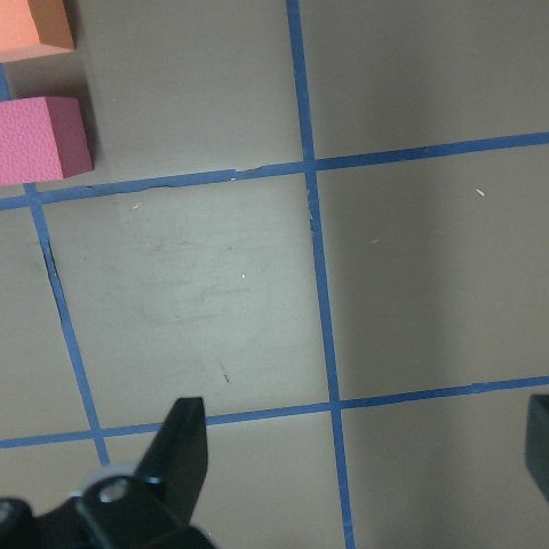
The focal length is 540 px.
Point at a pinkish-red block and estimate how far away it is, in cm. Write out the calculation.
Location: (28, 141)
Opposite edges: (23, 98), (33, 182)
Apparent size = √((33 − 23)² + (182 − 98)²) = 85 px
True size ≈ 6.0 cm
Depth = focal length × true size / apparent size = 540 × 6.0 / 85 = 38.1 cm
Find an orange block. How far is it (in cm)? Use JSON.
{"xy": [8, 26], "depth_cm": 37.3}
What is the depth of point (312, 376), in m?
0.524
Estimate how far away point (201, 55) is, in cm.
42.8
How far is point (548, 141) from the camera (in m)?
0.460
